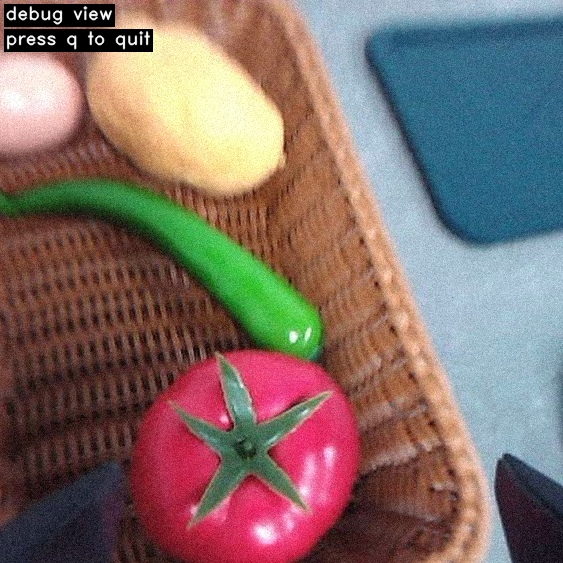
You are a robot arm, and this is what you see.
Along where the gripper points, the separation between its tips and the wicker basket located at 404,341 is 5 inches.
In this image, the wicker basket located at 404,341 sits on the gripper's right.
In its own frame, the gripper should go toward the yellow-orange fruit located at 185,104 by 2 inches to the left and 3 inches up.
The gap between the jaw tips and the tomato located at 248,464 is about 3 inches.
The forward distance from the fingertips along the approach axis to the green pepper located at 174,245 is 6 inches.
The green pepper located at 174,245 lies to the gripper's left.
